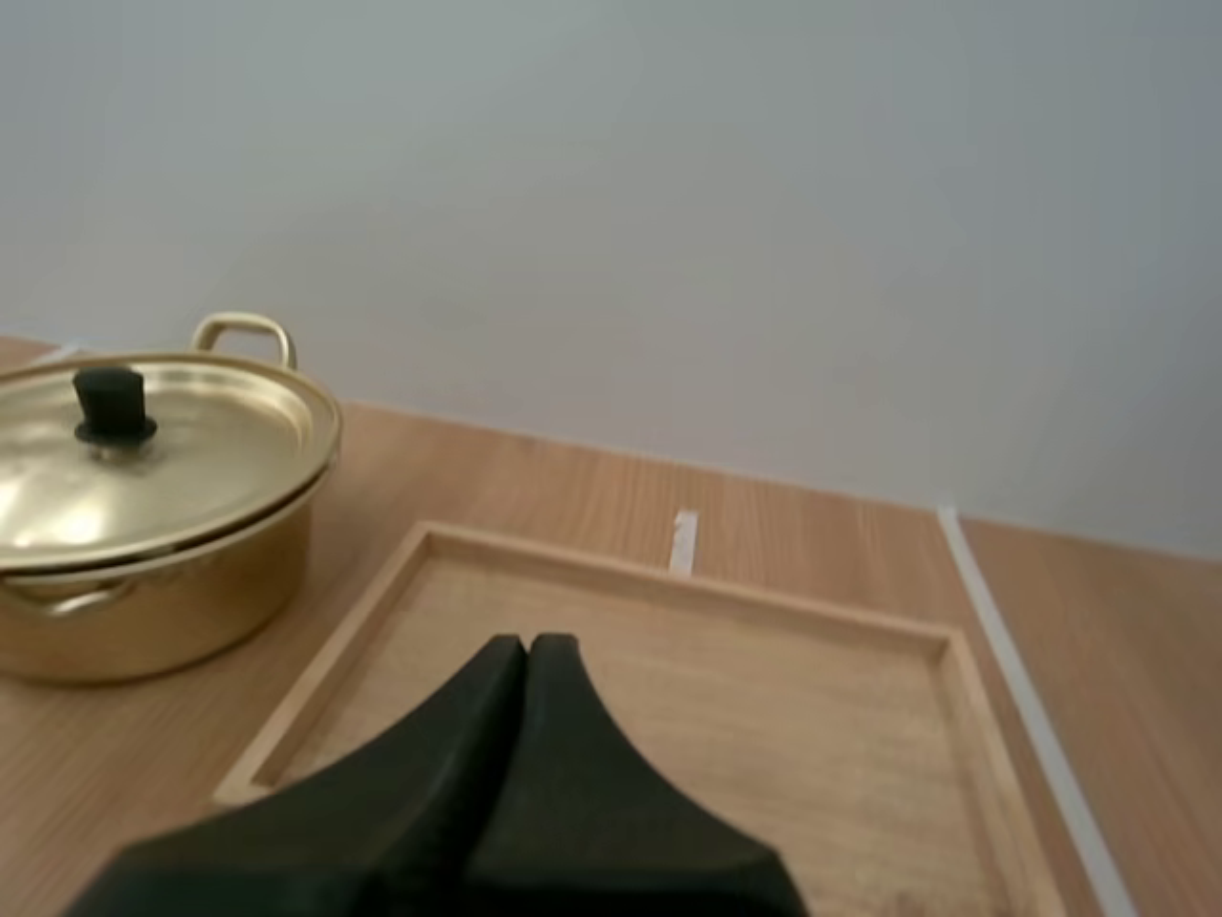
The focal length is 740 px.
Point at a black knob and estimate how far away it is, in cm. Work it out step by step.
Pixel: (107, 392)
Edge pixels: (113, 365), (116, 446)
Span in pixels = sqrt((116 - 113)^2 + (446 - 365)^2) = 81 px
True span: about 3.1 cm
Distance = focal length * true span / span in pixels = 740 * 3.1 / 81 = 28.3 cm
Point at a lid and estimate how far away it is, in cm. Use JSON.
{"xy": [134, 457], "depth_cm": 28.0}
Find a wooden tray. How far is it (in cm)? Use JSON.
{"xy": [829, 726], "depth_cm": 29.6}
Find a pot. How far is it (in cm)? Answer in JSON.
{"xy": [159, 491], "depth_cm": 26.8}
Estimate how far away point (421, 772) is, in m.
0.069
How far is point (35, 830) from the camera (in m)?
0.231
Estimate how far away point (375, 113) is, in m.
0.404
